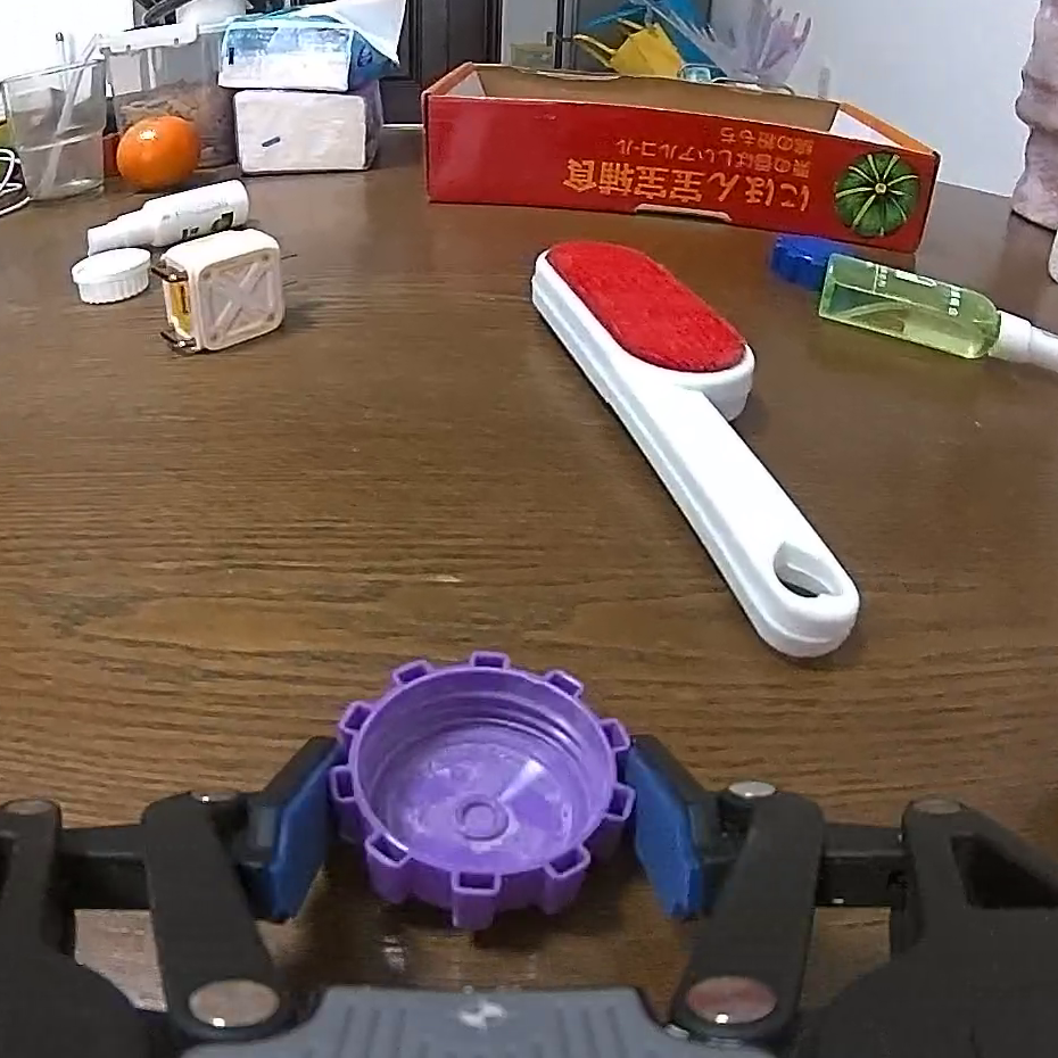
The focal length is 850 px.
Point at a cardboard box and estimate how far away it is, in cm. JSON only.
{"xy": [633, 145], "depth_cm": 46.5}
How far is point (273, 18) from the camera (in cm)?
51.2
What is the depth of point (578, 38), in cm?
257.3
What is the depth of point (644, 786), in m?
0.13
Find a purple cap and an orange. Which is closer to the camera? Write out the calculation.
Purple cap: at (474, 782), depth ≈ 15.1 cm
Orange: at (158, 150), depth ≈ 53.8 cm
Depths: 15.1 < 53.8
Answer: purple cap
